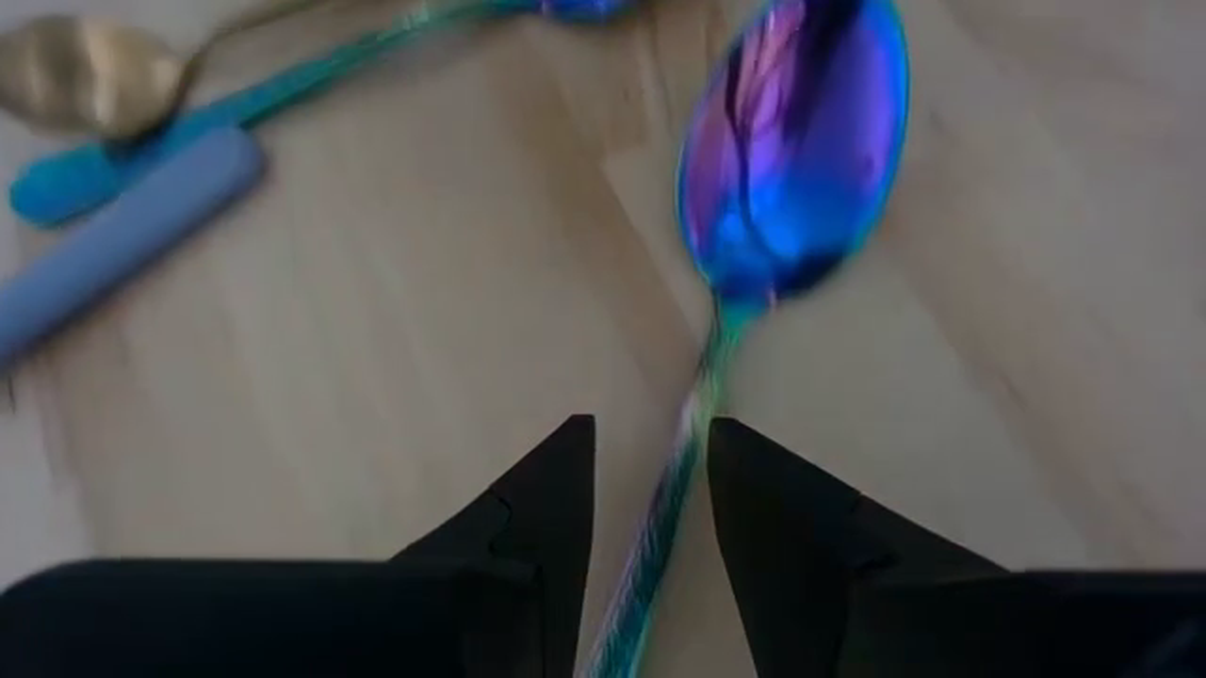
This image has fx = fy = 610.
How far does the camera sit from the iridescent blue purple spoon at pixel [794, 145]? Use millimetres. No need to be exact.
115mm

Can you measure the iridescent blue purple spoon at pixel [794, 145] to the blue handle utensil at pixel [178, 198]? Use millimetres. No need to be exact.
143mm

